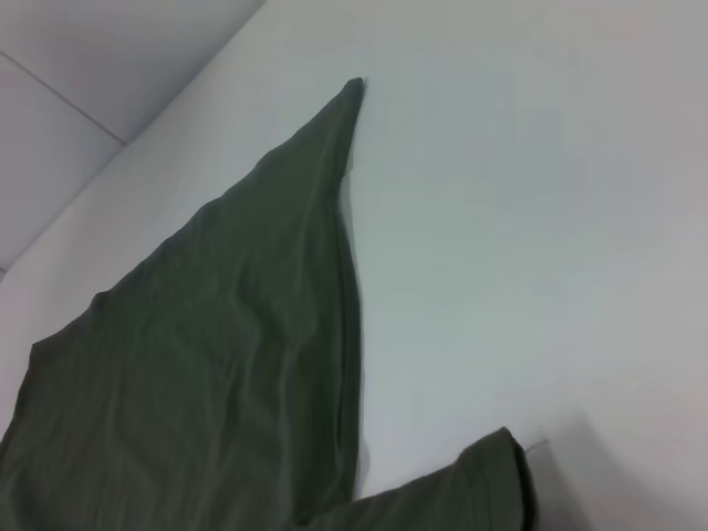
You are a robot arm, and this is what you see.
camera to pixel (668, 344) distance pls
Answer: Approximately 24.5 centimetres
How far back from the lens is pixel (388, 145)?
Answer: Approximately 47.7 centimetres
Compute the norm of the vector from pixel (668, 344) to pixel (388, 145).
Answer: Approximately 27.5 centimetres
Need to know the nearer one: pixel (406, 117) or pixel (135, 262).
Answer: Pixel (406, 117)
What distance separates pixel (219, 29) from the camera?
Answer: Approximately 101.4 centimetres
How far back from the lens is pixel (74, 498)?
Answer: Approximately 51.3 centimetres
